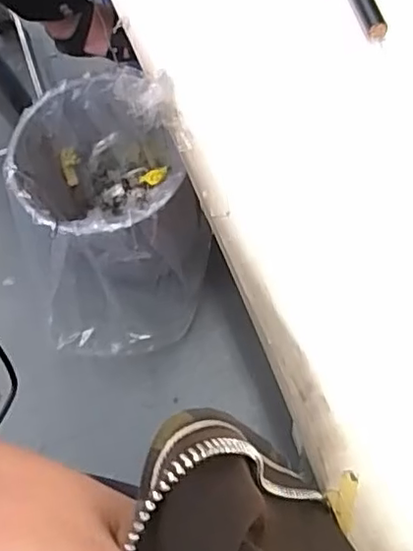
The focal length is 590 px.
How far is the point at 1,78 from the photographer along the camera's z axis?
1.137 metres

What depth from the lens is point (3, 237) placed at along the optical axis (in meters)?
1.261

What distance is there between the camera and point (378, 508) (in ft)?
0.667

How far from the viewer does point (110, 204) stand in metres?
1.040

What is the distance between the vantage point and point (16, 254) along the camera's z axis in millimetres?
1274

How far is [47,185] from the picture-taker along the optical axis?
39.04 inches

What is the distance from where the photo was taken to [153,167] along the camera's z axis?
107.7 cm

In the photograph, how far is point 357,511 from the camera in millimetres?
207

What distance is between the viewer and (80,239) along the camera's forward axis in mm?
828
